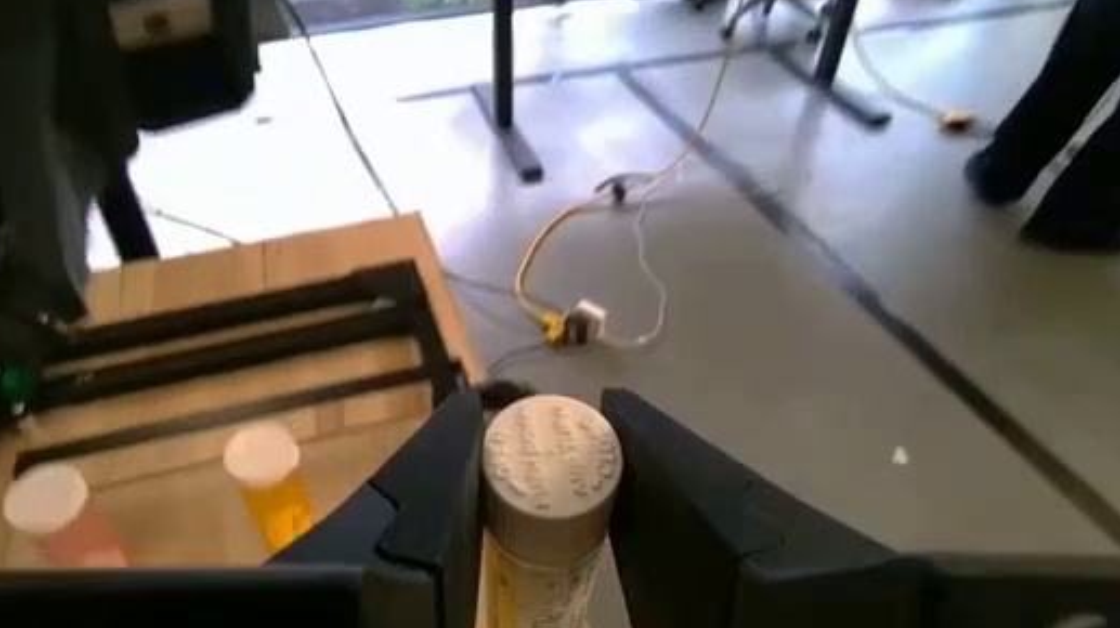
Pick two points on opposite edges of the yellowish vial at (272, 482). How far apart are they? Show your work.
True span: about 2.4 cm
Endpoints: (243, 498), (297, 470)
Apparent span = sqrt((297 - 243)^2 + (498 - 470)^2) = 61 px
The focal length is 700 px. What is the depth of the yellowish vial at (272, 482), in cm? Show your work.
Distance = focal length * true span / apparent span = 700 * 2.4 / 61 = 27.5 cm
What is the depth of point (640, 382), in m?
1.693
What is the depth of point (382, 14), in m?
3.428
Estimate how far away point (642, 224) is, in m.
2.180
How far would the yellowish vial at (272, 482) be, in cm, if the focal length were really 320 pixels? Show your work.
Distance = focal length * true span / apparent span = 320 * 2.4 / 61 = 12.6 cm
